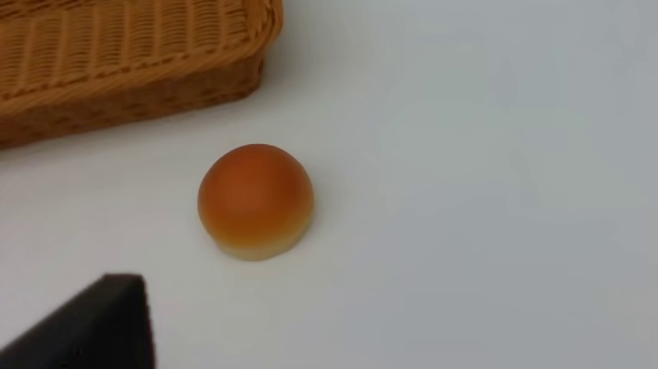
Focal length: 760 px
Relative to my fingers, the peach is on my left.
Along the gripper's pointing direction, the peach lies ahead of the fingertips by 28.6 centimeters.
